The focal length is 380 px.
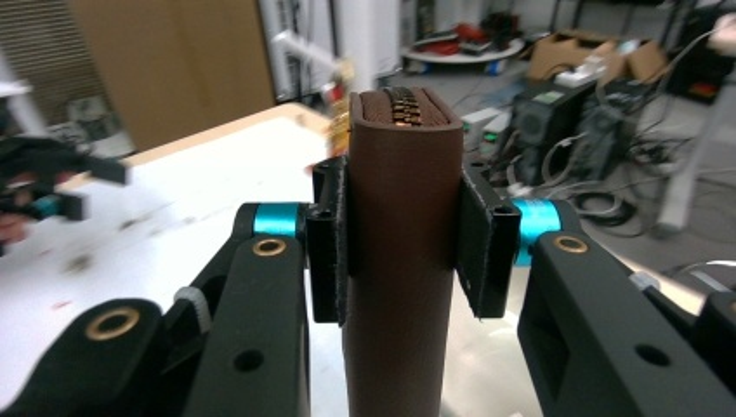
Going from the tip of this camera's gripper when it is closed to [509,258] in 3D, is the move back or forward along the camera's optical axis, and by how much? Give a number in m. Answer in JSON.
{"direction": "back", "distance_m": 0.031}

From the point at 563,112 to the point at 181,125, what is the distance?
5.873 feet

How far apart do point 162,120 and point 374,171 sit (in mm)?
2123

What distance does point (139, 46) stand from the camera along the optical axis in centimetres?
171.0

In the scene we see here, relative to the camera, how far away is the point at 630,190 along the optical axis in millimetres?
1501

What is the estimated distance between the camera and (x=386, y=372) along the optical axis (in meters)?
0.11

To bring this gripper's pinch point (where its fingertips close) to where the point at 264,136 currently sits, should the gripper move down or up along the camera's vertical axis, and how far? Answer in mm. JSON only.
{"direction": "up", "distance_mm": 121}

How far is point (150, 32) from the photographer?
1707 mm

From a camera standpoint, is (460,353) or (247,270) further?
(460,353)

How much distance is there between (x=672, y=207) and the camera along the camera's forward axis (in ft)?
4.28

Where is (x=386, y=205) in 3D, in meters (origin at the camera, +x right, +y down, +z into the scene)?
(0.005, -0.001, 0.092)

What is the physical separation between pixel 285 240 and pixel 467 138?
5.987 ft

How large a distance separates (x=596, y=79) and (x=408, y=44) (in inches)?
65.63

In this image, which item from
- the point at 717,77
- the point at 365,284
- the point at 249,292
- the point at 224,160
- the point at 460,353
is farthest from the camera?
the point at 717,77

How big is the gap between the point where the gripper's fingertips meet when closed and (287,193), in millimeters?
370

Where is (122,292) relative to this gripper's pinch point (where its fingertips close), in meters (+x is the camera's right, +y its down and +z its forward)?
(-0.237, 0.072, 0.237)

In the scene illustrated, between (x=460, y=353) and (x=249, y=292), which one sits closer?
(x=249, y=292)

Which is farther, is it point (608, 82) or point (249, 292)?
point (608, 82)

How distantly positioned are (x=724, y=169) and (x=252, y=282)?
211.1cm

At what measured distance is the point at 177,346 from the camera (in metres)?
0.06

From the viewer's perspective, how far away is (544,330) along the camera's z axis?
7.7cm

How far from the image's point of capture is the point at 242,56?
1.96 meters

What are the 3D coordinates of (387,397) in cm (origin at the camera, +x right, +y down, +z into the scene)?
(0.6, 5.8, 11.5)

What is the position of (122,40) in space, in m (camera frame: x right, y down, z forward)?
(-1.091, -0.745, 1.667)

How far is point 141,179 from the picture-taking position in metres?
0.51

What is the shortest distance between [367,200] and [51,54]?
2.36 metres

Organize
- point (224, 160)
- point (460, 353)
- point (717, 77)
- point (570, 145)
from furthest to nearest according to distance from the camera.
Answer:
point (717, 77), point (570, 145), point (224, 160), point (460, 353)
